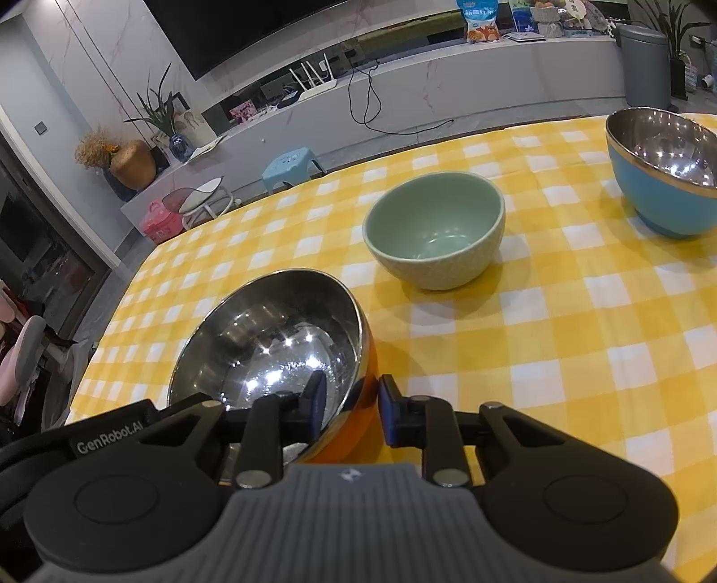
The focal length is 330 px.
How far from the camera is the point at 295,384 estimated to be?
0.184 meters

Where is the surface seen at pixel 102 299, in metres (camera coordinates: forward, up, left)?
(1.802, 0.017, 1.683)

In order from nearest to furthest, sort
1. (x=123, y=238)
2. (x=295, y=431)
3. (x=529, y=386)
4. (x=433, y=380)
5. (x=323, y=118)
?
1. (x=295, y=431)
2. (x=529, y=386)
3. (x=433, y=380)
4. (x=323, y=118)
5. (x=123, y=238)

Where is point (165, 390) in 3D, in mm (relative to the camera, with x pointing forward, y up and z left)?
(287, -87, 185)

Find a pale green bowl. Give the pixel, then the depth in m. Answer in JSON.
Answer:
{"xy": [435, 228], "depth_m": 0.248}

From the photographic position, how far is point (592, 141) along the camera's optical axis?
0.271 metres

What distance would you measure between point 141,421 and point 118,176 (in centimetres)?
233.8

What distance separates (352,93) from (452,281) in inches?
55.49

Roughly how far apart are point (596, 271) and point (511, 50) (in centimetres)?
140.6

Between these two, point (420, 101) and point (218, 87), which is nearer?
point (420, 101)

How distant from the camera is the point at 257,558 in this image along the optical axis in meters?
0.037

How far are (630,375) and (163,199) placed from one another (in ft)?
5.337

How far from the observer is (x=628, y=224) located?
0.638ft

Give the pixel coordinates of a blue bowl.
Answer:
(663, 170)

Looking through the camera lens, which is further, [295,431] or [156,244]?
[156,244]

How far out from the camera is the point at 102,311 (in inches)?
65.05

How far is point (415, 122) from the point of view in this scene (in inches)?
53.27

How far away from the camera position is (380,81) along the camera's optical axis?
1.227 meters

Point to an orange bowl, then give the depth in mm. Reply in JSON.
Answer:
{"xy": [273, 345], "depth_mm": 197}

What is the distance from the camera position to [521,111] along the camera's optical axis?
1.154 meters
